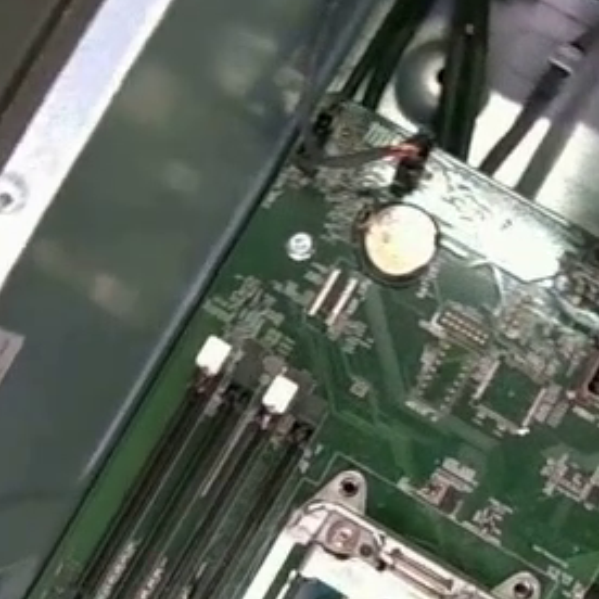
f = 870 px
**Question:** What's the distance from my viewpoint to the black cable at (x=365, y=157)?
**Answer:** 9 inches

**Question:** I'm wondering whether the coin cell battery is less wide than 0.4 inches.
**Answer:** no

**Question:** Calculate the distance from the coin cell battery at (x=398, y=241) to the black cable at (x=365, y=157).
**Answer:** 1 inch

